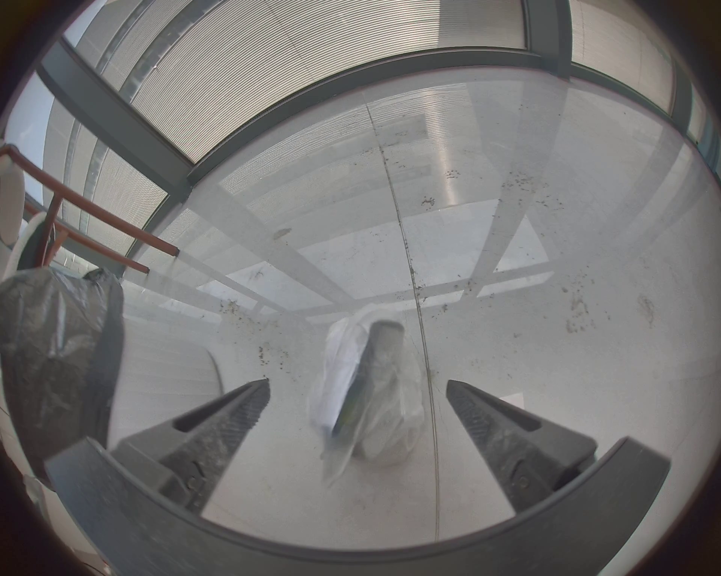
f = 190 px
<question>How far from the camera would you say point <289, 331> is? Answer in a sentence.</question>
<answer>Relative to the camera, point <289, 331> sits at a depth of 20 centimetres.</answer>
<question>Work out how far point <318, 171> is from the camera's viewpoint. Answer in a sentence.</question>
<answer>The camera depth at point <318, 171> is 29 centimetres.</answer>
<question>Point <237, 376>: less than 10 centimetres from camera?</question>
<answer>nope</answer>
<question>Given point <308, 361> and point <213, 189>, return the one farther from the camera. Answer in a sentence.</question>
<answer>Of the two, point <308, 361> and point <213, 189>, the farther is point <213, 189>.</answer>
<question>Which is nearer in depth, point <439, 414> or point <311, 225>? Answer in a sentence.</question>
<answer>In the comparison between point <439, 414> and point <311, 225>, the closer to the camera is point <439, 414>.</answer>
